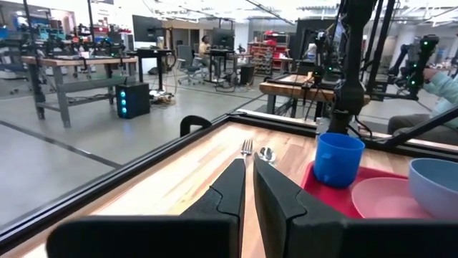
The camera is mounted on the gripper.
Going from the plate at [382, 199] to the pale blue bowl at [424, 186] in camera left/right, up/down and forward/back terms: 0.8cm to the right, 4.4cm up and 8.3cm back.
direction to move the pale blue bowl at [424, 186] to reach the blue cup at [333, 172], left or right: left
